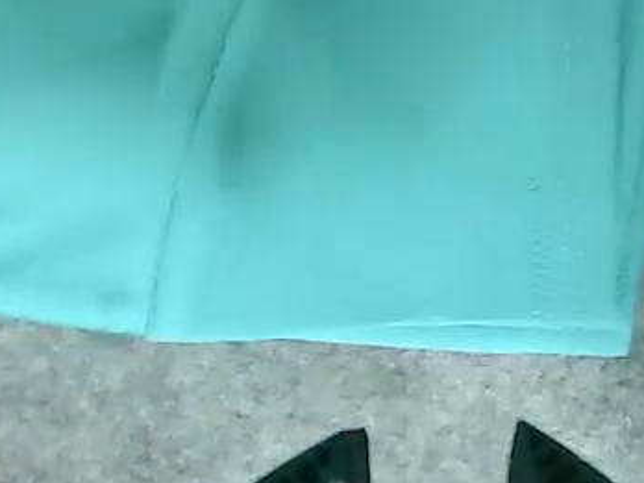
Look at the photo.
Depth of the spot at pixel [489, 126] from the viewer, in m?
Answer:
~0.180m
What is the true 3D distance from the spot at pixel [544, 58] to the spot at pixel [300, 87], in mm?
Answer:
~51mm
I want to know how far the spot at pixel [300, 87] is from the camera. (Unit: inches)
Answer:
~7.1in
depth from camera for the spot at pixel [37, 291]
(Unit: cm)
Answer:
~19.7cm
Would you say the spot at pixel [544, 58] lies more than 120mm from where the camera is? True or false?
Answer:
true
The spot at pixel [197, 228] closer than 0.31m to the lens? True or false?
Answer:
true
